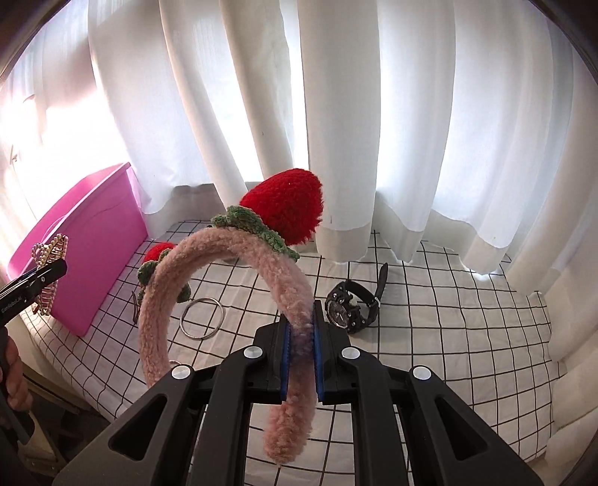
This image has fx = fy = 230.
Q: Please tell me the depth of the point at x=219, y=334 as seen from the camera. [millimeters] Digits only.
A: 289
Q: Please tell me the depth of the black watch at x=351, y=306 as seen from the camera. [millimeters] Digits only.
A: 257
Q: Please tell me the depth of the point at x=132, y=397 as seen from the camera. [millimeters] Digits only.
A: 208
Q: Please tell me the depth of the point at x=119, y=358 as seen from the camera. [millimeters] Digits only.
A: 250
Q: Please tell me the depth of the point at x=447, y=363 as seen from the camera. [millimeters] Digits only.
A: 232
